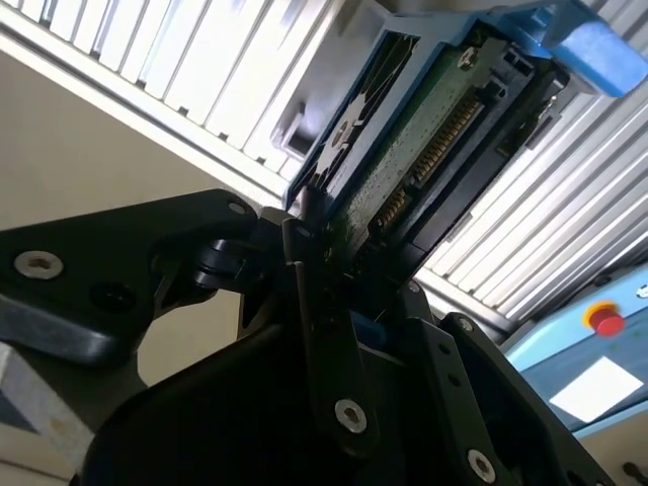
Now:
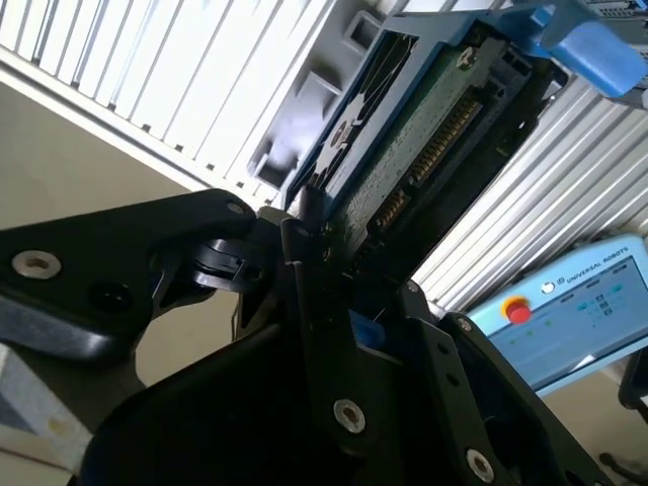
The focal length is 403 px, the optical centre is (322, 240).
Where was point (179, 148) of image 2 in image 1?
[184, 111]
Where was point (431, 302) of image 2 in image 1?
[491, 307]
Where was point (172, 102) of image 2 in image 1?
[175, 51]
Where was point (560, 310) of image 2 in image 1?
out of view
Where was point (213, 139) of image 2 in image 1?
[227, 100]
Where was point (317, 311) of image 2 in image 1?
on the gripper
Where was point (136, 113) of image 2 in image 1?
[128, 66]
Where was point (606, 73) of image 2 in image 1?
moved
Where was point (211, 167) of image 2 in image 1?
[224, 137]
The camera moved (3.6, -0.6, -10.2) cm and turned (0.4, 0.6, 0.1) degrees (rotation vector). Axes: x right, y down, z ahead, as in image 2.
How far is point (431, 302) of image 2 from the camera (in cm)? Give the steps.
Match in image 1: (491, 307)
Lens distortion: small
Corrected for the turn = (491, 307) rotated by (-0.4, -0.6, -0.1) degrees = (486, 309)
Disparity in x = 486 - 431 = 55 px
Pixels from centre = 486 - 322 = 164 px
Depth = (focal length · move right - pixels from centre · move ahead) / disparity = (403 · 3.6 - 164 · (-10.2)) / 55 = (1450.8 - (-1672.8)) / 55 = 3123.6 / 55 = 56.8 cm
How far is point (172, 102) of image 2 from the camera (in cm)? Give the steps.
Match in image 1: (175, 51)
Lens distortion: small
Corrected for the turn = (175, 51) rotated by (-0.4, -0.6, -0.1) degrees = (170, 54)
Disparity in y = 54 - 102 = -48 px
Pixels from centre = 54 - 240 = -186 px
Depth = (focal length · move down - pixels from centre · move ahead) / disparity = (403 · (-0.6) - (-186) · (-10.2)) / (-48) = (-241.8 - 1897.2) / (-48) = -2139 / (-48) = 44.6 cm
